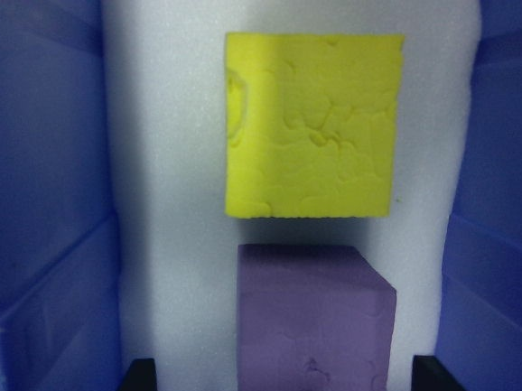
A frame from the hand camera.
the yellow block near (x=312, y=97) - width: 5.7 cm
